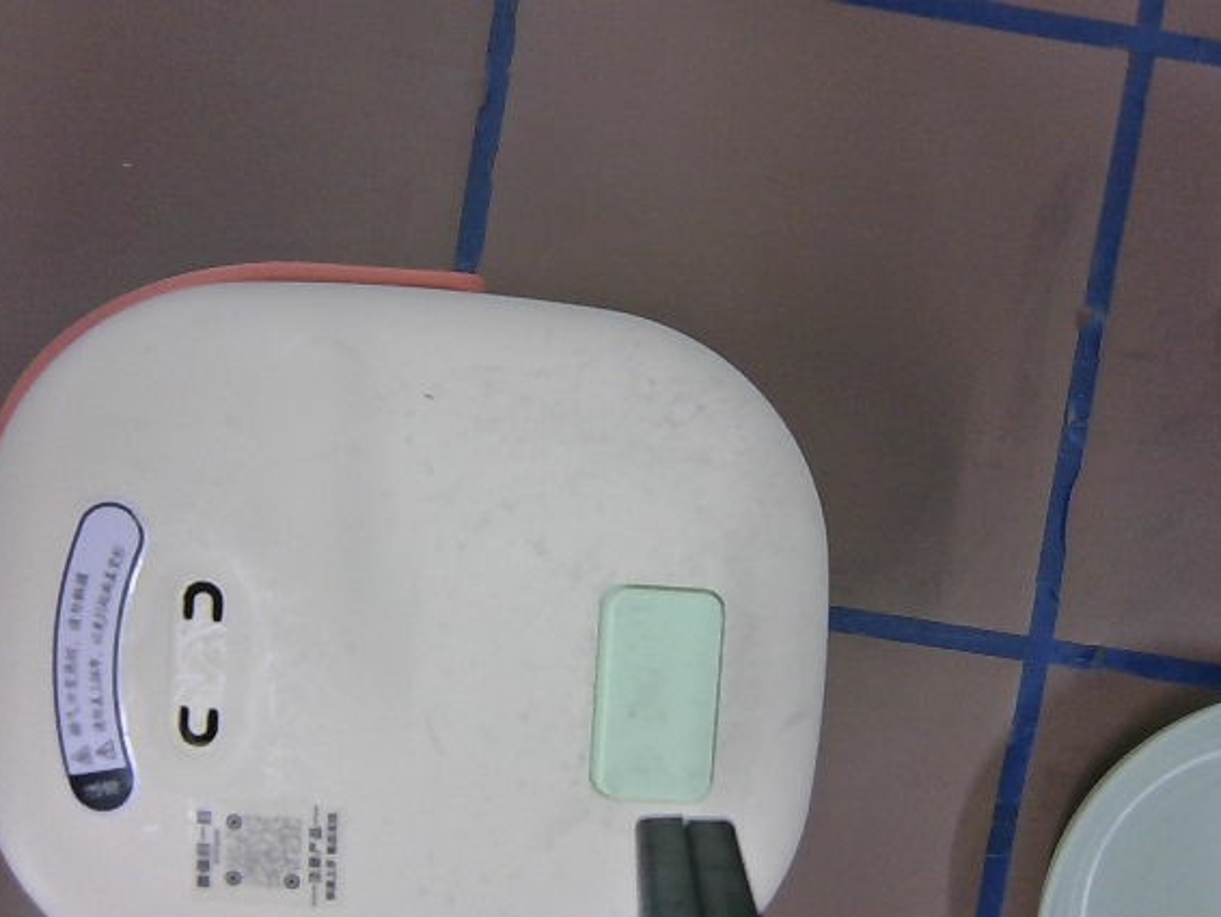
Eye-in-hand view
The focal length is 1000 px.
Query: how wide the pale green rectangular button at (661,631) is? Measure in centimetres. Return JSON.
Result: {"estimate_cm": 2.5}
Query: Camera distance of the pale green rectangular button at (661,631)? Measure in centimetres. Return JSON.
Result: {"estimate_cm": 20.4}
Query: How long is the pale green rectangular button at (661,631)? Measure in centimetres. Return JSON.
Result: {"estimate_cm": 4.4}
